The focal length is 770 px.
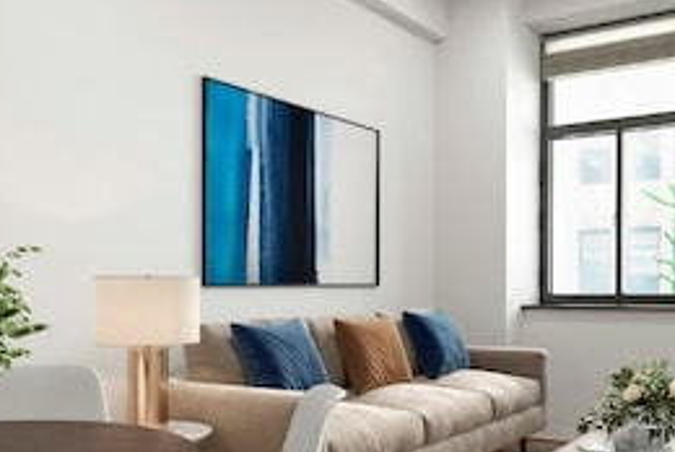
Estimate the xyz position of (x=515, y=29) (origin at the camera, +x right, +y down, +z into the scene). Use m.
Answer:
(1.25, -1.34, 5.40)

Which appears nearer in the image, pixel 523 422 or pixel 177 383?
pixel 177 383

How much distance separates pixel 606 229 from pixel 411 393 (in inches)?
91.1

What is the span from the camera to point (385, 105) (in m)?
5.11

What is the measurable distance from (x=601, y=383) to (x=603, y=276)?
78 centimetres

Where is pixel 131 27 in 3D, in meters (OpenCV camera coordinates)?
(-0.88, -0.84, 3.48)

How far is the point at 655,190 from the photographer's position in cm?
511

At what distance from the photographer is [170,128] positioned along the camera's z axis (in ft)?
11.9

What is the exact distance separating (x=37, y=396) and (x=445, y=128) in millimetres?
3862

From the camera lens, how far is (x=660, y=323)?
15.7ft

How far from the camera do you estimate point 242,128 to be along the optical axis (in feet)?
13.1

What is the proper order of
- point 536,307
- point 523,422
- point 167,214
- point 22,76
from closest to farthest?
1. point 22,76
2. point 167,214
3. point 523,422
4. point 536,307

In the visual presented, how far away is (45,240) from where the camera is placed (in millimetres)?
3056

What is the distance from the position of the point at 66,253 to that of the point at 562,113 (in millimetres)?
3808

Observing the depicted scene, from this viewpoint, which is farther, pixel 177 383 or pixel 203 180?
pixel 203 180

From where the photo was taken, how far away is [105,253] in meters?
3.29

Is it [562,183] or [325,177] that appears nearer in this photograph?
[325,177]

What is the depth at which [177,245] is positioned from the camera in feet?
11.9

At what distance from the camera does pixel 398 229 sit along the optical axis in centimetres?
517

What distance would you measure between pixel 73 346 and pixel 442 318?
7.60ft

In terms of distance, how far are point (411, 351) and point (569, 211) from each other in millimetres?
1790

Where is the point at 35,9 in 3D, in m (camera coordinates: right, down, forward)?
(-1.13, -0.81, 3.09)

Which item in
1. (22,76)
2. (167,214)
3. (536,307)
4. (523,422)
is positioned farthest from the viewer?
(536,307)
